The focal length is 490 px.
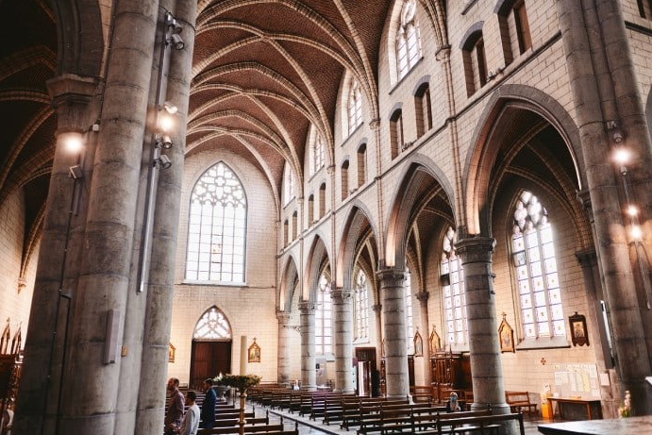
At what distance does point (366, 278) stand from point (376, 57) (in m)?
13.3

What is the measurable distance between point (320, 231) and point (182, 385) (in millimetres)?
10603

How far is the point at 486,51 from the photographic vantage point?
11.9m

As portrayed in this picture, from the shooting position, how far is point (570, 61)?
27.9 feet

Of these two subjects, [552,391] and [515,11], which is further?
[552,391]

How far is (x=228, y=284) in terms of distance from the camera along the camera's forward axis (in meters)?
27.1

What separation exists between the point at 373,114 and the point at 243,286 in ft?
45.4

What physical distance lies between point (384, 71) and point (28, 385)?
14.8 metres

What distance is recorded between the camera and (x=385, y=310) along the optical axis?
15571 mm

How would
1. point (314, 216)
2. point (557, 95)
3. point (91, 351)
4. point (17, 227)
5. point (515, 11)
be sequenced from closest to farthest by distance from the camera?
point (91, 351) < point (557, 95) < point (515, 11) < point (17, 227) < point (314, 216)

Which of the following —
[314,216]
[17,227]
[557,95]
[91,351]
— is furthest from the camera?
[314,216]

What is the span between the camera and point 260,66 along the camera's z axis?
21.4 m

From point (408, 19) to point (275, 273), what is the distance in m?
16.5

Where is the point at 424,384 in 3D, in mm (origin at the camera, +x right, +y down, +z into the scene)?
(4425, 7523, 22152)

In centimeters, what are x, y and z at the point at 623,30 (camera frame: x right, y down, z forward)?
(498, -313, 817)

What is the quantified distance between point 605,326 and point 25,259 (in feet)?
66.3

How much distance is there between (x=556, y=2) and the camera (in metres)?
9.08

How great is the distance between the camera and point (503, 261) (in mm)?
17763

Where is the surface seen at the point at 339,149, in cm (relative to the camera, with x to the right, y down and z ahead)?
(57, -289, 2103)

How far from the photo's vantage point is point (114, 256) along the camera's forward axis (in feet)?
19.5

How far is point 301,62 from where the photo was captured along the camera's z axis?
20514 mm

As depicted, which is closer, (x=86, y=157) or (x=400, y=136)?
(x=86, y=157)

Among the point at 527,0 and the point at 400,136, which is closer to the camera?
the point at 527,0
